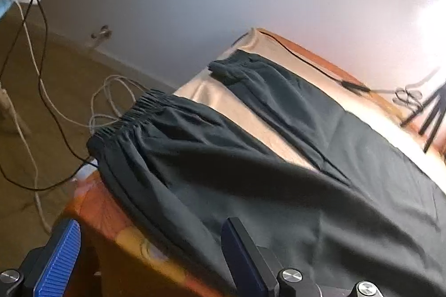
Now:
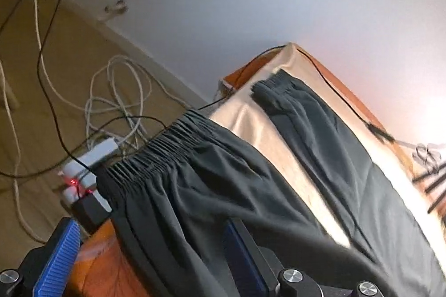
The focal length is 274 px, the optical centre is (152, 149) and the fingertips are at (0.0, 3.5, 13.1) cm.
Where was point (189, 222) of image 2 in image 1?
[152, 157]
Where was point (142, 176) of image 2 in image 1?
[115, 135]
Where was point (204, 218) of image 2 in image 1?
[163, 152]
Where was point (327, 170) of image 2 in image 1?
[286, 118]
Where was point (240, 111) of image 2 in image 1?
[198, 86]
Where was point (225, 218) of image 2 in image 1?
[180, 152]
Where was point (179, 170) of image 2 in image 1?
[143, 127]
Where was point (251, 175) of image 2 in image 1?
[204, 125]
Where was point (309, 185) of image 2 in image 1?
[269, 131]
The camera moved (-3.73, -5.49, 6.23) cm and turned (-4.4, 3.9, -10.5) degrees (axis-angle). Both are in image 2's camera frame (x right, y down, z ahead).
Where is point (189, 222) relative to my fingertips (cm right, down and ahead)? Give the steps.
Same point in image 1: (152, 157)
Lens distortion: small
Corrected for the turn = (152, 157) rotated by (4.4, -3.9, 10.5) degrees = (134, 134)
Shift in y = 134 - 222 = -88 px
Pixels from centre = 134 - 149 = -15 px
Depth = (focal length * move down - pixels from centre * move ahead) / shift = (274 * (-5.49) - (-15) * 6.23) / (-88) = (-1504.26 - (-93.45)) / (-88) = -1410.81 / (-88) = 16.0 cm
Right of the camera = (x - centre x) * depth / focal length = (189 - 152) * 16.0 / 274 = 2.2 cm
Down from the camera = (y - centre y) * depth / focal length = (222 - 149) * 16.0 / 274 = 4.3 cm
From the fingertips = (right, down, depth) - fingertips = (2.2, 4.3, 16.0) - (0.0, 3.5, 13.1) = (2.2, 0.8, 2.9) cm
Is that point where the fingertips would close? no
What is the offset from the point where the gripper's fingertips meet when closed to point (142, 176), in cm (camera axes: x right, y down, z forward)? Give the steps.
Same point in image 1: (115, 135)
Lens distortion: small
Corrected for the turn = (115, 135) rotated by (4.4, -3.9, 10.5) degrees = (101, 105)
Shift in y = 105 - 176 = -71 px
Pixels from centre = 105 - 149 = -44 px
Depth = (focal length * move down - pixels from centre * move ahead) / shift = (274 * (-5.49) - (-44) * 6.23) / (-71) = (-1504.26 - (-274.12)) / (-71) = -1230.14 / (-71) = 17.3 cm
Right of the camera = (x - centre x) * depth / focal length = (142 - 152) * 17.3 / 274 = -0.6 cm
Down from the camera = (y - centre y) * depth / focal length = (176 - 149) * 17.3 / 274 = 1.7 cm
From the fingertips = (right, down, depth) - fingertips = (-0.6, 1.7, 17.3) - (0.0, 3.5, 13.1) = (-0.6, -1.8, 4.2) cm
Is that point where the fingertips would close? no
